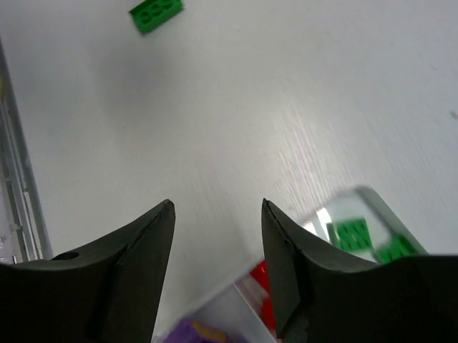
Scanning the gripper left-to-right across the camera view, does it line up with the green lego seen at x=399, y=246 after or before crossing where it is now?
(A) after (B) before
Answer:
(A)
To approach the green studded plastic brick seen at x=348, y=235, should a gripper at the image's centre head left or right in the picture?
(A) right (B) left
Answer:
(A)
